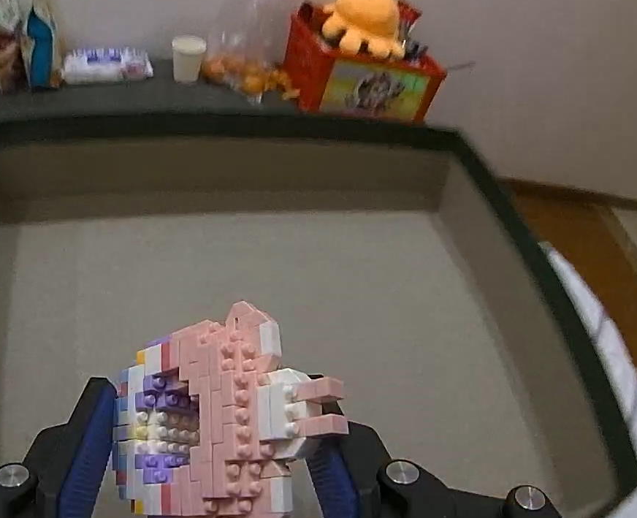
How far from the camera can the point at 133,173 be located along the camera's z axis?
213 millimetres

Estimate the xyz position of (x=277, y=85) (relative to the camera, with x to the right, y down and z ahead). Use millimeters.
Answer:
(-78, -398, 980)

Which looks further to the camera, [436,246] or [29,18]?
[29,18]

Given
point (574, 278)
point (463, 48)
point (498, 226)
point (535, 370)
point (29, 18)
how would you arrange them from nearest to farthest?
point (535, 370)
point (498, 226)
point (574, 278)
point (29, 18)
point (463, 48)

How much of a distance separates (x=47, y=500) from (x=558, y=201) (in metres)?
2.35

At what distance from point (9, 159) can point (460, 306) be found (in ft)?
0.84

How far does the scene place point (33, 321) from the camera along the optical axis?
16.7 cm

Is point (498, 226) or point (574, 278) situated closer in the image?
point (498, 226)

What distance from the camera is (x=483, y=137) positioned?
153.4 cm

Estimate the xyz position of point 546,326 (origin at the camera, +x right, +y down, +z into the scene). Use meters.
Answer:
(0.126, 0.034, 0.219)

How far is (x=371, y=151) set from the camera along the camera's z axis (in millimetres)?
261

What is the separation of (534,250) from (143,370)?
20.9 cm

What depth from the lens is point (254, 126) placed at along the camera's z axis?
0.735 ft

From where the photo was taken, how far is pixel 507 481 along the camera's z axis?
0.20m

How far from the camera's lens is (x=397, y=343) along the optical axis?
22.6 cm

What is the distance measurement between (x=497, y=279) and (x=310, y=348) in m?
0.12

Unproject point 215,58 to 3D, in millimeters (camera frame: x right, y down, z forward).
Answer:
(-206, -441, 900)

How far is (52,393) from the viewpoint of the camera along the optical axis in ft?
0.50

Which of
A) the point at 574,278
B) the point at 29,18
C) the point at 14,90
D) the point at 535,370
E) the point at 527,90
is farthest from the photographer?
the point at 527,90

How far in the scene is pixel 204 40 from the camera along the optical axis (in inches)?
36.30

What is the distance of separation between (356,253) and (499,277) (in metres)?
0.09
